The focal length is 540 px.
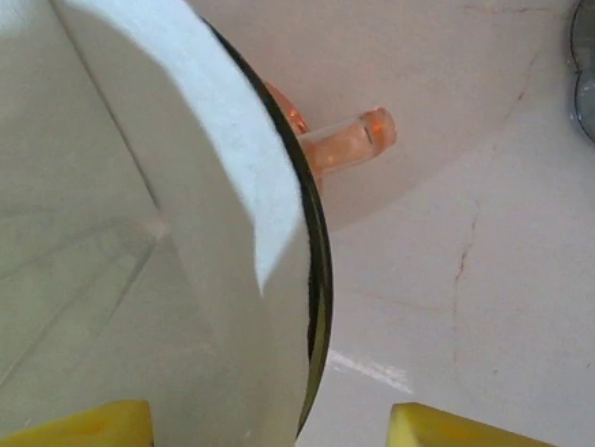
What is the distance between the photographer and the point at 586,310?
24.9 centimetres

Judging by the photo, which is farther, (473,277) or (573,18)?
(473,277)

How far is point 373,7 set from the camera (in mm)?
228

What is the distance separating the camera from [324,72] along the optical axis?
234 millimetres

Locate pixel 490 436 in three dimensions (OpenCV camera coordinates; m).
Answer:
(0.028, 0.031, 0.078)

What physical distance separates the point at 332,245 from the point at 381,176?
38 millimetres

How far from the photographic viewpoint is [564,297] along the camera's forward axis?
0.248 meters

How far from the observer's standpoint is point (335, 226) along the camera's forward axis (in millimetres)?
246

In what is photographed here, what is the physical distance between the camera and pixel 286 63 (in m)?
0.233

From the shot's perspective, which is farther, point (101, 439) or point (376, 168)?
point (376, 168)

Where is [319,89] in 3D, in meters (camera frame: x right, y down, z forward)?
(0.009, -0.058, 0.235)

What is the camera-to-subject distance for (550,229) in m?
0.243

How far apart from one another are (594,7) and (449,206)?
0.308 ft

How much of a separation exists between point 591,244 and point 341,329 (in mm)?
117

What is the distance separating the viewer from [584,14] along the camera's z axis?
8.53 inches

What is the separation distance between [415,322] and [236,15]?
0.524ft
